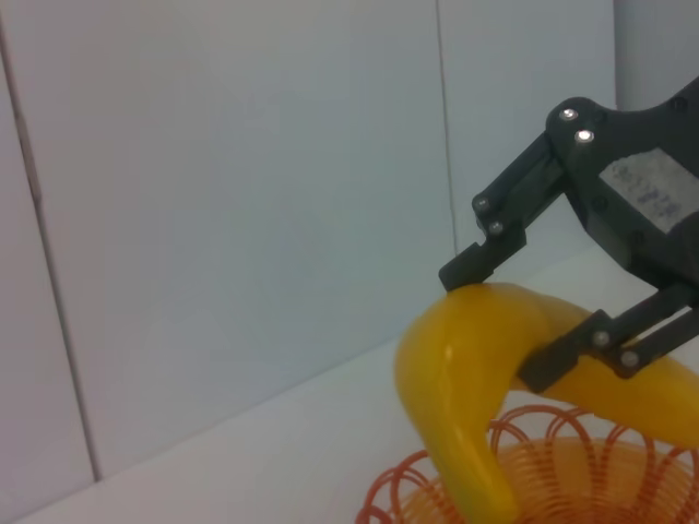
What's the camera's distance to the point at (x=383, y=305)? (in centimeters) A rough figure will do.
63 centimeters
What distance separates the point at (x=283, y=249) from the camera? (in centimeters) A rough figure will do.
54 centimeters
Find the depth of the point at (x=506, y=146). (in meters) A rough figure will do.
0.73 meters
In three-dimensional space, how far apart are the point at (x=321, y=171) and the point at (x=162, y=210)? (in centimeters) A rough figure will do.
15 centimeters
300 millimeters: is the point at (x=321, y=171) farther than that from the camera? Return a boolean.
True
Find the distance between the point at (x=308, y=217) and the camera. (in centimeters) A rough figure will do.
56 centimeters
